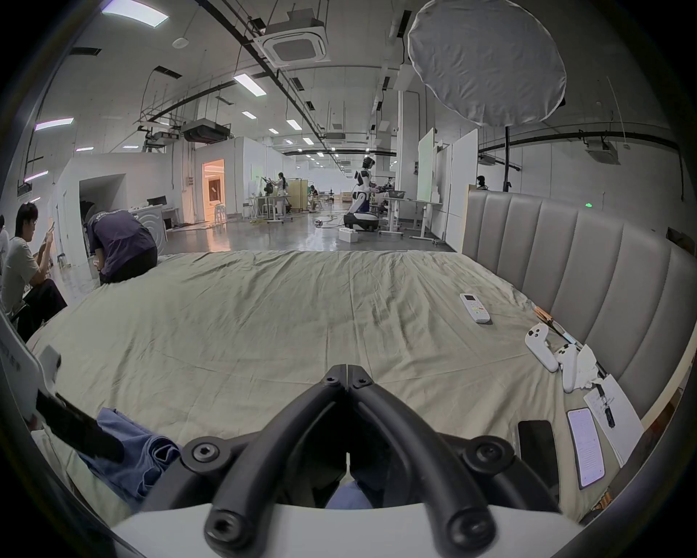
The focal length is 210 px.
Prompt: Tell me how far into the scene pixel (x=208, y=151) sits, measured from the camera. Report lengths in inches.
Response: Estimated at 203in.

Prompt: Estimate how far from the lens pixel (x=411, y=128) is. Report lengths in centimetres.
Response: Its depth is about 454cm.

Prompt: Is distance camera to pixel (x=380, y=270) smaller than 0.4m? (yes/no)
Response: No.

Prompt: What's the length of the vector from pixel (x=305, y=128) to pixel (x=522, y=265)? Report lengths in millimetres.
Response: About 8019mm apart.

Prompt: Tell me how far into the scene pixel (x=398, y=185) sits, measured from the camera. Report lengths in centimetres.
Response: Depth: 503cm.

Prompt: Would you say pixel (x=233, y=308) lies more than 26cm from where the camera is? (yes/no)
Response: Yes.

